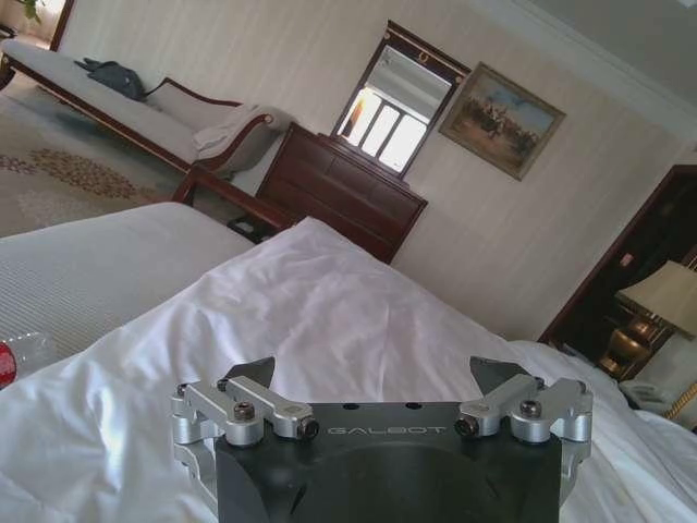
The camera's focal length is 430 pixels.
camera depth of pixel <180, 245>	132 cm
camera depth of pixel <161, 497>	42 cm
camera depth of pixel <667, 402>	217 cm
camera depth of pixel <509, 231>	360 cm
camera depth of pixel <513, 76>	331 cm
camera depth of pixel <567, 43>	323 cm
